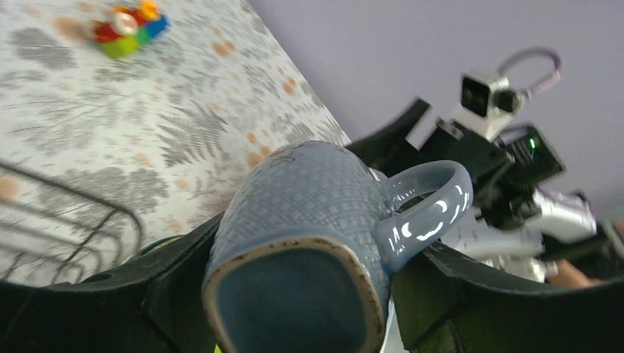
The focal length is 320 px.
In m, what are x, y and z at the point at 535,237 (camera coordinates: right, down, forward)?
(0.397, 0.104, 0.561)

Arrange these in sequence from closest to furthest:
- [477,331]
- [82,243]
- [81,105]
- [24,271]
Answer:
[477,331] → [24,271] → [82,243] → [81,105]

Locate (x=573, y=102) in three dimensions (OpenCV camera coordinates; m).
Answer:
(0.556, -0.165, 0.668)

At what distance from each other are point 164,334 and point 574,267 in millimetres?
719

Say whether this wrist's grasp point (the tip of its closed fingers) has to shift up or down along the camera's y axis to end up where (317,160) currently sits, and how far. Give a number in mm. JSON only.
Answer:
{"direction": "up", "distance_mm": 25}

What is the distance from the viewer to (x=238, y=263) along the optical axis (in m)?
0.071

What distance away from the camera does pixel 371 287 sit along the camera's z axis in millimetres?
73

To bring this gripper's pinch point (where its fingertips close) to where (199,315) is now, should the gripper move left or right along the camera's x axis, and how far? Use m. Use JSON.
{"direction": "left", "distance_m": 0.034}

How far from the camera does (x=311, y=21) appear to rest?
809 mm

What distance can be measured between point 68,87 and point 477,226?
25.88 inches

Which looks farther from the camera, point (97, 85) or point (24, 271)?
point (97, 85)

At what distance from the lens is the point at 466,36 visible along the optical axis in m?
0.693

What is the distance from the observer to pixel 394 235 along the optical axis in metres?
0.085

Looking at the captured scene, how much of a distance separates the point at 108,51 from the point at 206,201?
0.815 feet

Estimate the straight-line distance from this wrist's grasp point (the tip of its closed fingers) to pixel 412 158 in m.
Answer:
0.252

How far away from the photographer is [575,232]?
1.704 ft

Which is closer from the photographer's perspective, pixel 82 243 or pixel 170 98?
pixel 82 243

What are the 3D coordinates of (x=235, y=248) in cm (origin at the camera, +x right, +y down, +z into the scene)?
(-1.8, 1.6, 7.2)

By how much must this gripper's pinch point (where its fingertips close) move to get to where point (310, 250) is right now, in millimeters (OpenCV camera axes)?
(1, -3, -79)

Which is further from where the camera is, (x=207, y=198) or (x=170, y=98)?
(x=170, y=98)

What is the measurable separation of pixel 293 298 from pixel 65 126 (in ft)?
1.326

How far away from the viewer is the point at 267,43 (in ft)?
2.606

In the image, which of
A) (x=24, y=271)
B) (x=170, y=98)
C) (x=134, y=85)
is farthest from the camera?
(x=170, y=98)

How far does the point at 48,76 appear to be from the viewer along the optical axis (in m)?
0.368

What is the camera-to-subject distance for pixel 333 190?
8.8 centimetres

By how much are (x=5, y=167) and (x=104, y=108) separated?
0.130m

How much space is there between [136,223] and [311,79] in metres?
0.637
